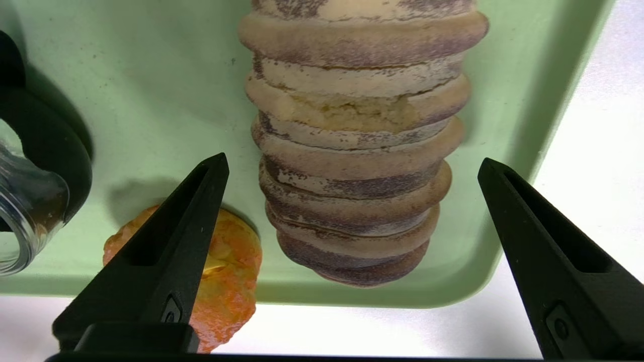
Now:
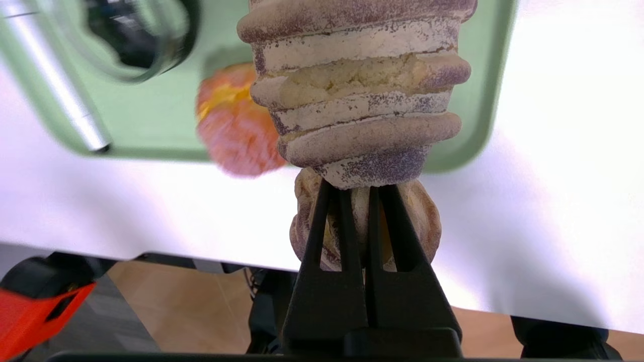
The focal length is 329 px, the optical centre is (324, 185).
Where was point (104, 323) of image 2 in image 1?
hidden
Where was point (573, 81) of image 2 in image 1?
[583, 213]
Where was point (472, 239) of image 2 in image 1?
[456, 341]
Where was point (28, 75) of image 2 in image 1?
out of view
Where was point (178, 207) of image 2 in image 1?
hidden
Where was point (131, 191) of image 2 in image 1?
[26, 314]
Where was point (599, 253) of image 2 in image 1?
hidden
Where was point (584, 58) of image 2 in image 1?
[599, 193]
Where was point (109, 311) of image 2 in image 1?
hidden
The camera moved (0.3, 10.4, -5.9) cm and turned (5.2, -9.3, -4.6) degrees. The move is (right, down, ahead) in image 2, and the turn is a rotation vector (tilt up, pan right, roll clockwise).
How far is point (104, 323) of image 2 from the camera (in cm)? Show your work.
In image 1: hidden, so can't triangulate
Estimated depth ≈ 224.5 cm
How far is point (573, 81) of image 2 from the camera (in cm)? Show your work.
In image 1: (583, 213)
Lens distortion: small
Without the rotation = (583, 213) rotated by (-5.2, 9.3, 4.6) degrees = (684, 278)
Parallax in y = 278 − 81 = 197 px
Pixels from centre = 278 − 185 = 93 px
Depth = (focal length × move down − pixels from centre × move ahead) ÷ parallax = (329 × 10.4 − 93 × (-5.9)) ÷ 197 = (3421.6 − (-548.7)) ÷ 197 = 3970.3 ÷ 197 = 20.2 cm
